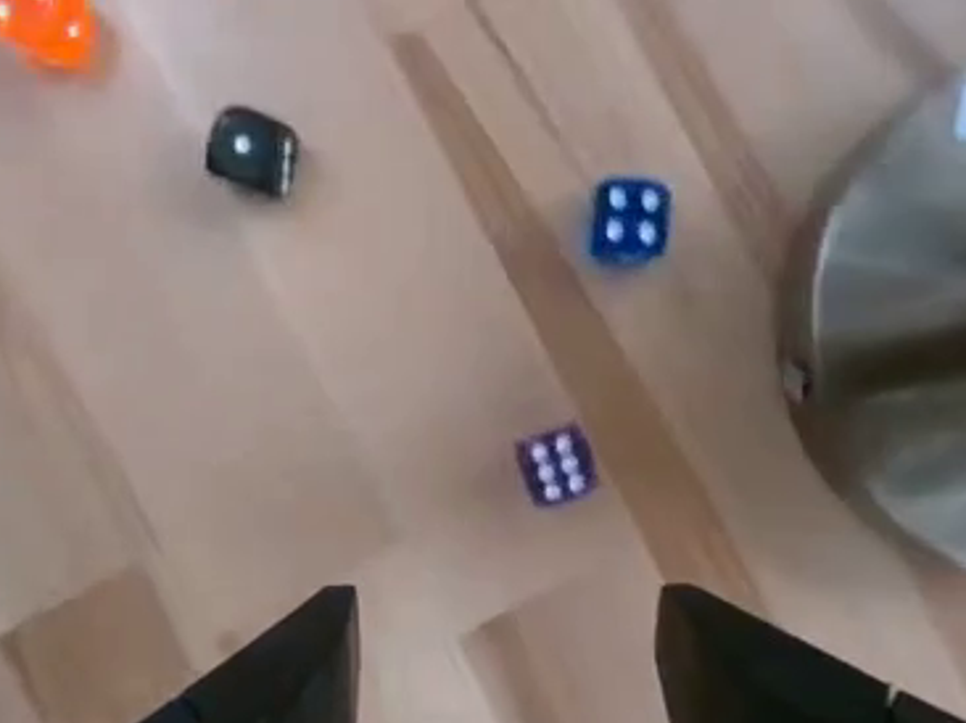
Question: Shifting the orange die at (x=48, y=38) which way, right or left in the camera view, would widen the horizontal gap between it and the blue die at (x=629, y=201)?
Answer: Left.

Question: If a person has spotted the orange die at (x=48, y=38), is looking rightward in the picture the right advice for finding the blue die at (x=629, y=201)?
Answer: Yes.

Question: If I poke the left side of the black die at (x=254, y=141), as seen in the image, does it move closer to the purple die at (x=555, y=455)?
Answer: Yes.

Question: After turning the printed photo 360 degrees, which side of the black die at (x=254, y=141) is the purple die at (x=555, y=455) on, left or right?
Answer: Right.

